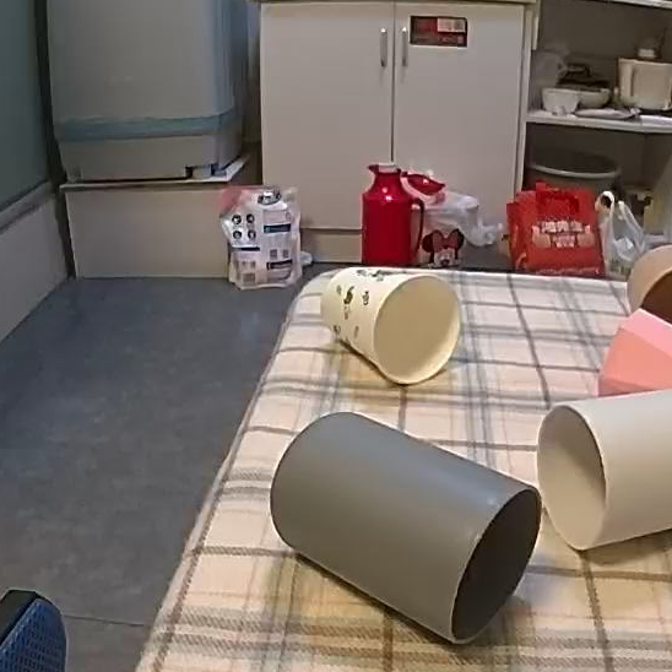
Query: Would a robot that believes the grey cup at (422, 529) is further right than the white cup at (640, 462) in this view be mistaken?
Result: Yes
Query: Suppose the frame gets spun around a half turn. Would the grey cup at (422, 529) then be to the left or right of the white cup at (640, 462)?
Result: Right
